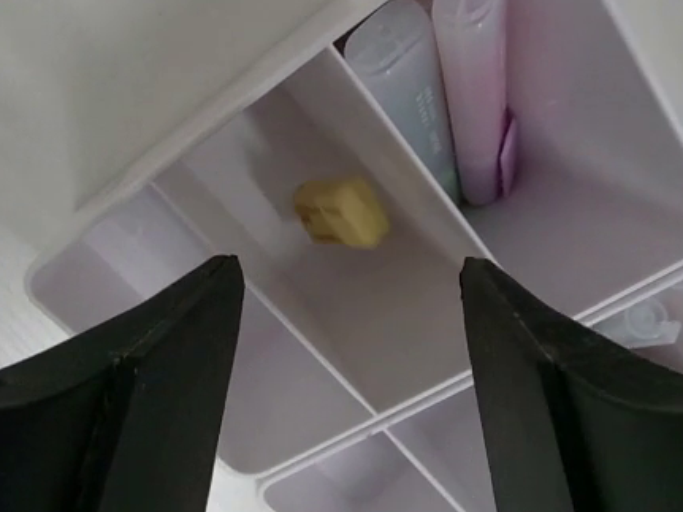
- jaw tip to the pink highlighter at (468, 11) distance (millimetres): 65
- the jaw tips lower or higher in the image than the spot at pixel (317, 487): higher
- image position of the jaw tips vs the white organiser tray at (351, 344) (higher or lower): higher
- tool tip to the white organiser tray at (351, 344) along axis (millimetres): 14
